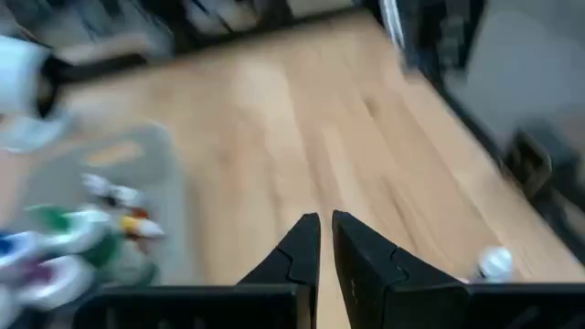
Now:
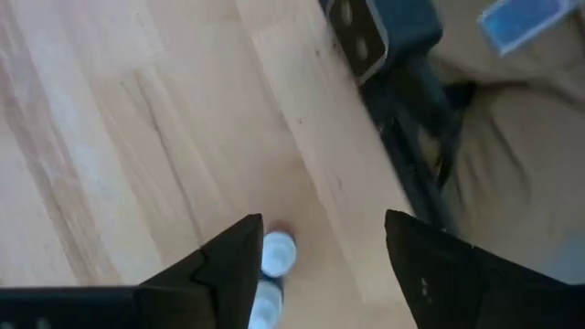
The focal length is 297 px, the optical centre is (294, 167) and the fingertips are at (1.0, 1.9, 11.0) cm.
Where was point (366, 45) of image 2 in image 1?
[532, 164]
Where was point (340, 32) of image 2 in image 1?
[513, 168]
